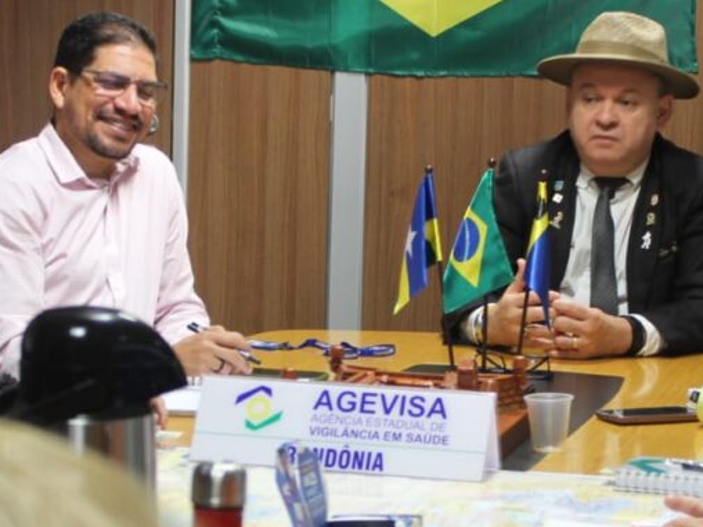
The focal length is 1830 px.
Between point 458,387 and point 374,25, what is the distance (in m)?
2.31

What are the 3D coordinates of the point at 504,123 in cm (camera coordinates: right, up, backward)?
(43, 39, -512)

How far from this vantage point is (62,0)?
210 inches

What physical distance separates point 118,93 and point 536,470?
5.39 feet

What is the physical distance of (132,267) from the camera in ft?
13.5

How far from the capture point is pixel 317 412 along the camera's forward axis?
2.72 meters

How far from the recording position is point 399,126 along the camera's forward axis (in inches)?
205

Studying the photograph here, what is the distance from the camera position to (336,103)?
5.24 m

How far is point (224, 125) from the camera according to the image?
530 centimetres

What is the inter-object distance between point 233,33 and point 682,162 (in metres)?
1.50

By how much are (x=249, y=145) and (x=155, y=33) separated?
41 cm

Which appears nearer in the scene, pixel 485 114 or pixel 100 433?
pixel 100 433

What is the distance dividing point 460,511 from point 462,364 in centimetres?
119

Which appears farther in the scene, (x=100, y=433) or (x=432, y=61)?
(x=432, y=61)

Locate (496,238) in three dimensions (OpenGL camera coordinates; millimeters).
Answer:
(265, 45, -3359)

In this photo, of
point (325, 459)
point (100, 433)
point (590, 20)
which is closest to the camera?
point (100, 433)

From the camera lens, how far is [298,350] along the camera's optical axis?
12.6ft

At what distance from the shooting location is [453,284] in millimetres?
3466

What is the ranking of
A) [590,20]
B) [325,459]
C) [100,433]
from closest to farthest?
[100,433] → [325,459] → [590,20]

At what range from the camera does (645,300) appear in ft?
13.9

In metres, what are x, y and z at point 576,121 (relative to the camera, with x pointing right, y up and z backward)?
(0.54, 0.34, -4.37)

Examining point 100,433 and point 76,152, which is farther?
point 76,152
